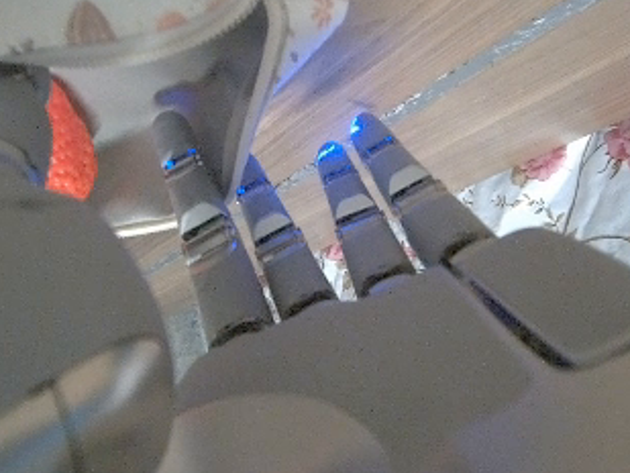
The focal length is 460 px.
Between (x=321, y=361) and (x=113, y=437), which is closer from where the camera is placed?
(x=113, y=437)

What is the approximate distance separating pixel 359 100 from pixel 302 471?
197 mm

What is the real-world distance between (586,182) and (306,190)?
27.0 centimetres

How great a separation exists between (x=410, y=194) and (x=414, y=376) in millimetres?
50

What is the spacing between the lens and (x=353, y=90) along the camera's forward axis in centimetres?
22.0

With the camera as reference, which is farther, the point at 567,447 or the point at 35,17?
the point at 35,17

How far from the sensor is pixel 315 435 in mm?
63

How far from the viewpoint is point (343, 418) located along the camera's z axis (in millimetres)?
64

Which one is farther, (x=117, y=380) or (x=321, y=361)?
(x=321, y=361)

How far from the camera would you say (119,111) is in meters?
0.14

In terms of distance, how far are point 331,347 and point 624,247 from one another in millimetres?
427

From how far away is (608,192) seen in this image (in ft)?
1.37

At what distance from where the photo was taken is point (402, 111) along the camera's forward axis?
25.7 cm

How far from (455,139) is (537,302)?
28.4 centimetres

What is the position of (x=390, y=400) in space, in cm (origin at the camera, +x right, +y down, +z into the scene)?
(1.0, 2.1, 6.6)

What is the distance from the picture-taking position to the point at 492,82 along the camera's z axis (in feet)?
0.83

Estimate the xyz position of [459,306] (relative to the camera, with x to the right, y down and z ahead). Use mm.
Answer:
(23, 10, 74)

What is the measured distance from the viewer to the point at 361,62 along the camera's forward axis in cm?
19.5

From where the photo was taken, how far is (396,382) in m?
0.07

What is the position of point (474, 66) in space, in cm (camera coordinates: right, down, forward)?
(8.0, -8.0, 22.7)

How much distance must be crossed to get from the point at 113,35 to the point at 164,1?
1.2 centimetres
